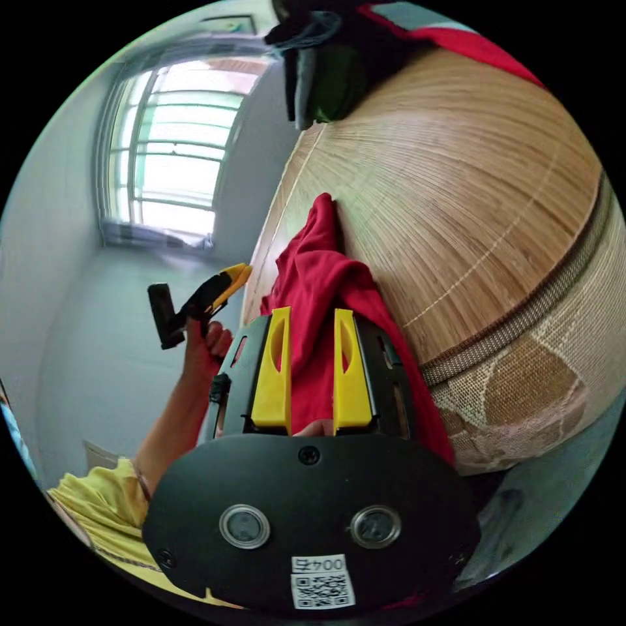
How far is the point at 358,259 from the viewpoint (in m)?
0.187

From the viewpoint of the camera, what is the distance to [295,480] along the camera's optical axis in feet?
0.125

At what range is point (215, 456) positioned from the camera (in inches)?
1.63

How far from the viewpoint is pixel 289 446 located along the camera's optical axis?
0.047 metres

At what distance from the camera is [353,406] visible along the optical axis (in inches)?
2.54

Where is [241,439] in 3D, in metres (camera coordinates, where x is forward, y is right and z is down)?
(0.047, -0.023, 0.038)

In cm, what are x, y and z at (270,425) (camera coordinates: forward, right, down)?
(6.0, -1.7, 4.0)

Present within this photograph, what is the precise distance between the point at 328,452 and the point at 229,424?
3.8 cm

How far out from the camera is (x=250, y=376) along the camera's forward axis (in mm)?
74

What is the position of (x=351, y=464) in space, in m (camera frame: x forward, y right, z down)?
(0.042, 0.011, 0.042)

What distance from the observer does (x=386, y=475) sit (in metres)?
0.038

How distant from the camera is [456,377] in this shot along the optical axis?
85 millimetres

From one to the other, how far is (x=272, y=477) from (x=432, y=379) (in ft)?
0.342

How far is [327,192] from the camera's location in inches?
11.87
